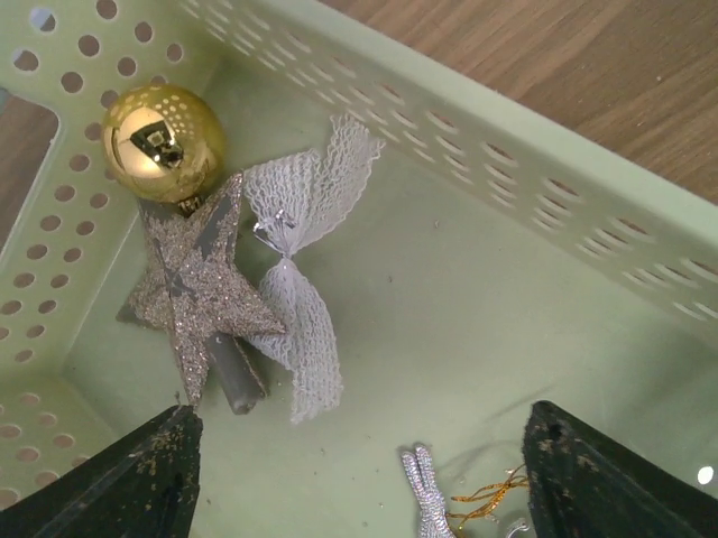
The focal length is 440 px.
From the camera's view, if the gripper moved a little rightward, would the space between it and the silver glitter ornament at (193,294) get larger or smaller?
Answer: larger
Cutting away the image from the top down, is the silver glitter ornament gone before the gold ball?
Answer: no
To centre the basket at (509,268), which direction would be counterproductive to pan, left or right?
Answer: left
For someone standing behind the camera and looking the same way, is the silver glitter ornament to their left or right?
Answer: left
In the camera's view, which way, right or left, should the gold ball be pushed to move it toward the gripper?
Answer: right
